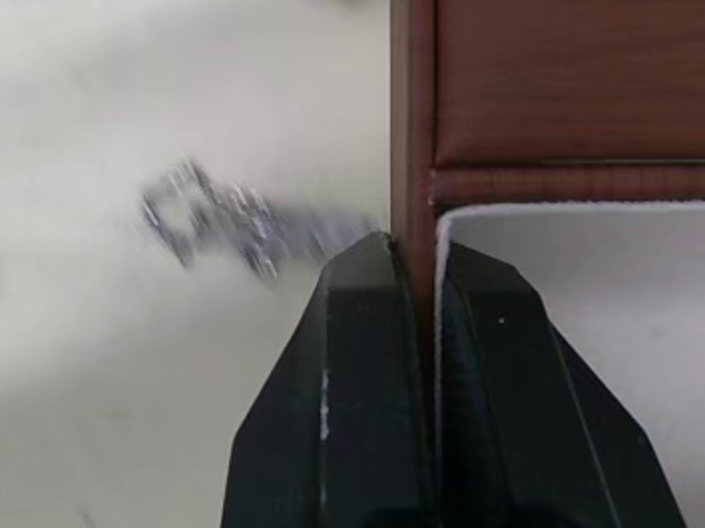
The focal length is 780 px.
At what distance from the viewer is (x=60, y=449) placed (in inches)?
7.17

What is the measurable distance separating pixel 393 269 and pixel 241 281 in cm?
10.2

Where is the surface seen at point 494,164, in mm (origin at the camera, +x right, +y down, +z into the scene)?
(14, -10, 79)

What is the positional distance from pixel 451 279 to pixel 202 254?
0.360 feet

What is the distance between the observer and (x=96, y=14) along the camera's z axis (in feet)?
0.587

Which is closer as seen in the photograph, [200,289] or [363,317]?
[363,317]

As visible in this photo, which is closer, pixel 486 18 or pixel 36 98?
pixel 486 18

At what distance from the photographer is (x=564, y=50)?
80 millimetres

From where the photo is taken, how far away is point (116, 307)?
0.594 feet

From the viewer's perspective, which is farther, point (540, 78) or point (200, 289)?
point (200, 289)

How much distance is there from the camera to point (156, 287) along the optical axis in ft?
0.593

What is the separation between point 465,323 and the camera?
0.074 metres

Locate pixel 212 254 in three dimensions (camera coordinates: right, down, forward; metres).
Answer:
(-0.032, -0.002, 0.180)

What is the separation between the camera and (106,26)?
0.587 ft

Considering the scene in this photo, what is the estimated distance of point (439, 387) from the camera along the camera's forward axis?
0.254ft

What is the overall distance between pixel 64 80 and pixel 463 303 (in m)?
0.138

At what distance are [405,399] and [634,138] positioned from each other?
0.123 ft

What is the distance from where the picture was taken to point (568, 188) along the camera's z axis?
0.077 m

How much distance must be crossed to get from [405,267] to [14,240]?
129 millimetres

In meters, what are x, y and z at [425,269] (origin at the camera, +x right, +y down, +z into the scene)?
(0.007, 0.001, 0.080)

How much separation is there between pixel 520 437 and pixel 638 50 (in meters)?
0.043
